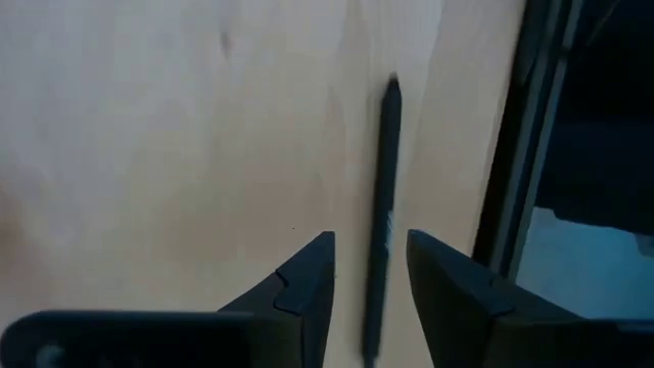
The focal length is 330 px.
Let me know the depth of the black pen near (383, 205). [cm]
16.1 cm
Compute the depth of the spot at (250, 241) in camera coordinates. [cm]
15.1 cm
How far into the scene is the spot at (613, 153), counting from the camera? [cm]
18.9 cm
So how far is the spot at (359, 221) from the black pen near (383, 205)? [cm]
1.4 cm
So how far away from us is the spot at (511, 94) in this picture? [cm]
17.4 cm
